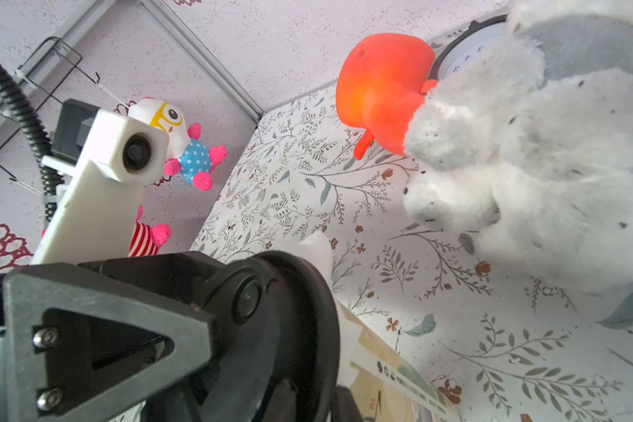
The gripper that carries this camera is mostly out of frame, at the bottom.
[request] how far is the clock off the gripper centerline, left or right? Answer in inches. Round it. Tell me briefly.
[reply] About 7 inches right.
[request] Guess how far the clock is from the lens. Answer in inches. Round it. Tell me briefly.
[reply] Close to 14 inches.
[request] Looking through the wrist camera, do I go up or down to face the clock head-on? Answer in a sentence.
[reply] Shift up, then it points at the clock.
